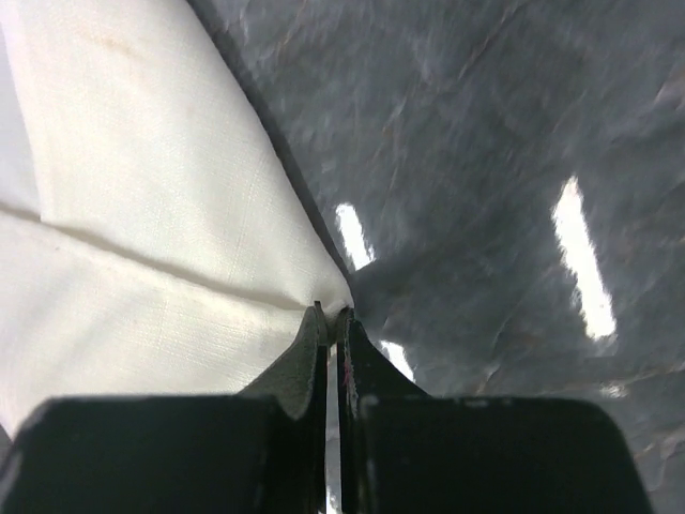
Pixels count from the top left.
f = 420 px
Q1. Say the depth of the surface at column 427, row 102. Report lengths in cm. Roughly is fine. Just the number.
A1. 13

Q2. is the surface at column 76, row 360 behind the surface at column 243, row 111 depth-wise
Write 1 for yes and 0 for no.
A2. 1

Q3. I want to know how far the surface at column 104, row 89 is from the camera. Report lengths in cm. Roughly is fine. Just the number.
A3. 16

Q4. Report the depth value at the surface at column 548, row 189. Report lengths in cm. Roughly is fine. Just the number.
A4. 12

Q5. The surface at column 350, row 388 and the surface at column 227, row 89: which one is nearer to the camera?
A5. surface at column 350, row 388

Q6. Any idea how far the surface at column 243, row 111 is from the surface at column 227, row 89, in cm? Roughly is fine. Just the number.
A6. 1

